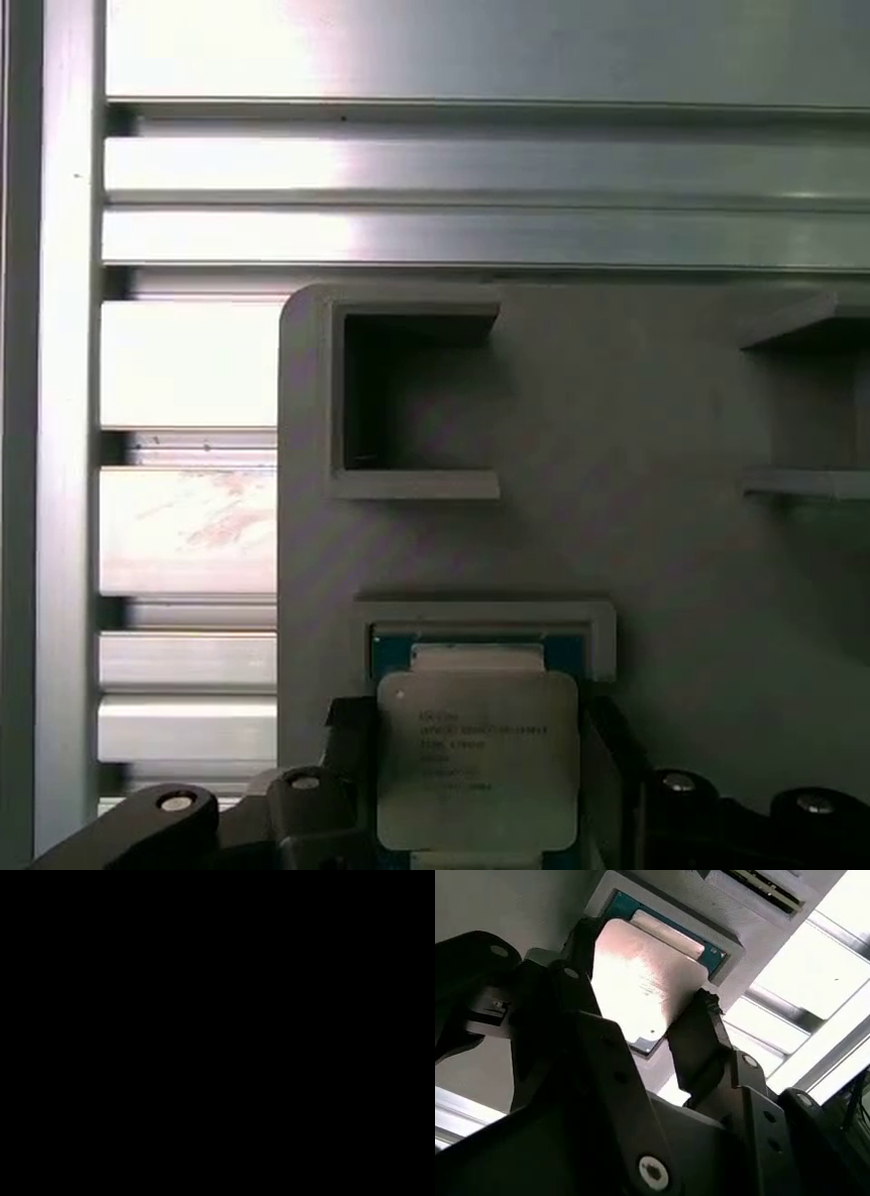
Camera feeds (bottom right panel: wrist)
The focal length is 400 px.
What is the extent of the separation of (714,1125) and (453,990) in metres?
0.066

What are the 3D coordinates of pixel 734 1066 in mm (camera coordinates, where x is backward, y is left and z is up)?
(-118, -23, -9)

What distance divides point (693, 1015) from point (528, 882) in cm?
7.7

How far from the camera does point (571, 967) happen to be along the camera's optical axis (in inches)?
4.35

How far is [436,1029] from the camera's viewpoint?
0.284ft

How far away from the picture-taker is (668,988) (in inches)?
5.77

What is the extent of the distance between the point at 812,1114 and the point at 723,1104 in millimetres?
23

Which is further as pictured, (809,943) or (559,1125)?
(809,943)

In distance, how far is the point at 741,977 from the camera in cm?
16.5

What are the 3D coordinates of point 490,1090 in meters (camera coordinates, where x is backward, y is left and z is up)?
(-0.194, 0.081, -0.029)

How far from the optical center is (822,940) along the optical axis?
0.166 metres

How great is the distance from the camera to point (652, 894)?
13.3cm

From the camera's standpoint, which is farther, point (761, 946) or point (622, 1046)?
point (761, 946)

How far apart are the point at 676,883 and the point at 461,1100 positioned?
0.506 ft

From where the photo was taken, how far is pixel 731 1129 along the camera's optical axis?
0.096 meters

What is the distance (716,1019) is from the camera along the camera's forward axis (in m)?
0.139

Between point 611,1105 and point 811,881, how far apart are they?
0.118 metres

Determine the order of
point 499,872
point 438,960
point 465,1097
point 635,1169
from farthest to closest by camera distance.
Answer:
point 465,1097, point 499,872, point 438,960, point 635,1169

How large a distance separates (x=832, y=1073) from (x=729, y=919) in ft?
0.341

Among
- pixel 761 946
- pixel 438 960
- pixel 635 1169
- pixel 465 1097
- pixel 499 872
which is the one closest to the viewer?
pixel 635 1169

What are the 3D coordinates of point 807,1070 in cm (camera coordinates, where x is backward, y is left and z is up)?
(-20.7, -7.5, -1.8)

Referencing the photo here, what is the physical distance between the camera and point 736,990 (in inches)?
6.64

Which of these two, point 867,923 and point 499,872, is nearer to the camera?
point 499,872
